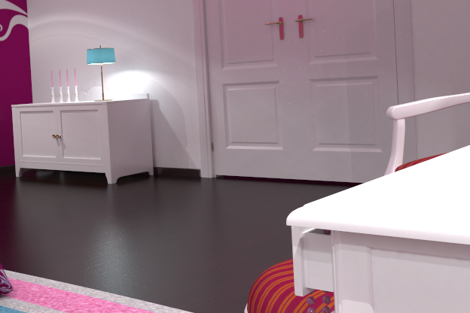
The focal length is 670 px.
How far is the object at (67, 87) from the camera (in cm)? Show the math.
Edge pixels: (67, 69), (67, 102)
True span ~ 27.8 cm
Apparent span = 102 - 69 = 33 px
Distance = focal length * true span / apparent span = 670 * 27.8 / 33 = 564.4 cm
